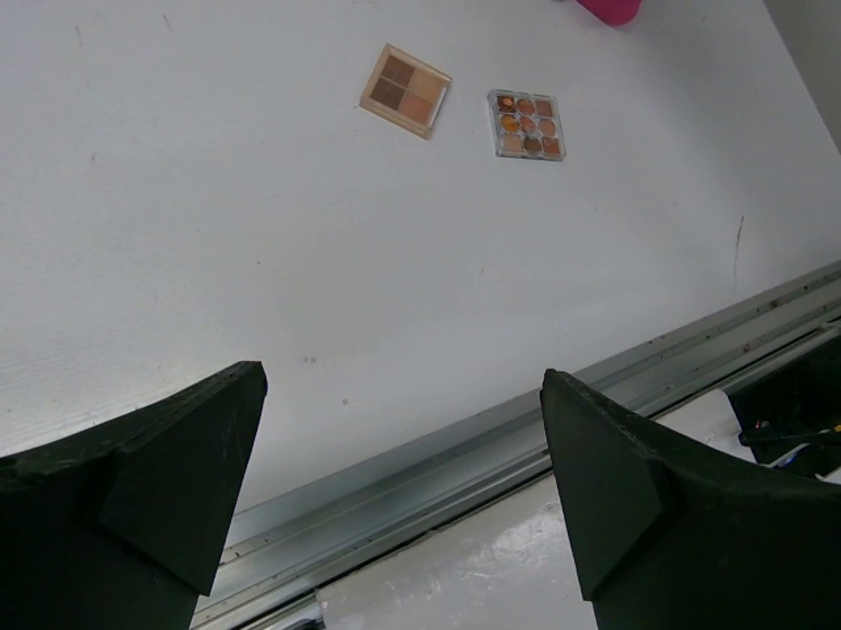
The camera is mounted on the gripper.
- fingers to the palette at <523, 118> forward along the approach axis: 15.0 inches
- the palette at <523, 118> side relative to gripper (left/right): right
